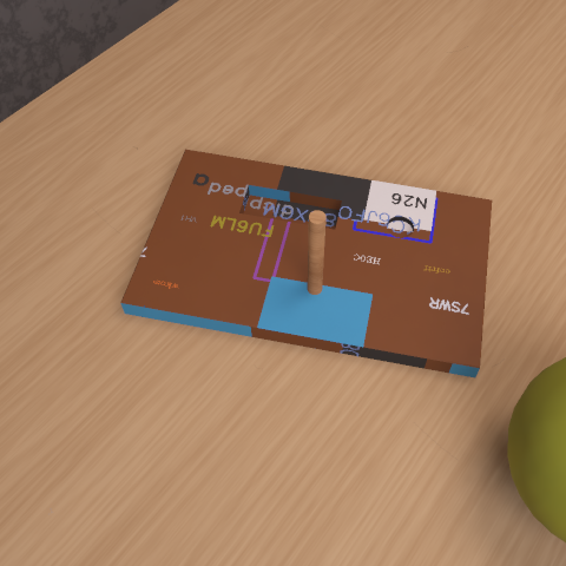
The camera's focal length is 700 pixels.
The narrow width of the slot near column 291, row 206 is 1.8 cm.
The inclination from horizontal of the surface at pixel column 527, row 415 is 70°.
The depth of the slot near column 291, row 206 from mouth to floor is 0.7 cm.
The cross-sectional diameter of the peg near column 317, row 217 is 0.7 cm.
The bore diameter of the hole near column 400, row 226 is 1.3 cm.
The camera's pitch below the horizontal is 56°.
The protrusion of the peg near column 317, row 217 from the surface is 4.9 cm.
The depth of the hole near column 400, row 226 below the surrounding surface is 0.3 cm.
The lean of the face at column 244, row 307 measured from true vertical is 90°.
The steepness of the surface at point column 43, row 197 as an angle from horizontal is 0°.
